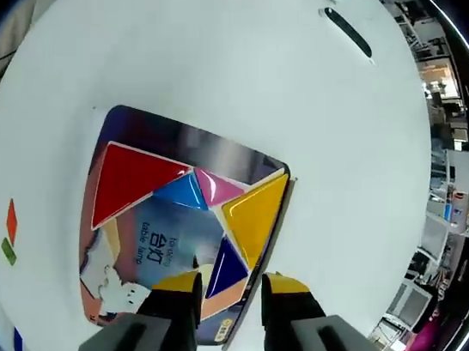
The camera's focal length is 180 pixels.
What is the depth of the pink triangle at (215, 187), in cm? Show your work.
Real size: about 2.0 cm
Edges: (207, 204), (220, 178)
Size in pixels = sqrt((220 - 207)^2 + (204 - 178)^2) = 29 px
Depth = focal length * real size / size in pixels = 180 * 2.0 / 29 = 12.4 cm
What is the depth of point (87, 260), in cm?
9.9
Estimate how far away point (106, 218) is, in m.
0.104
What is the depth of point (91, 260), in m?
0.101
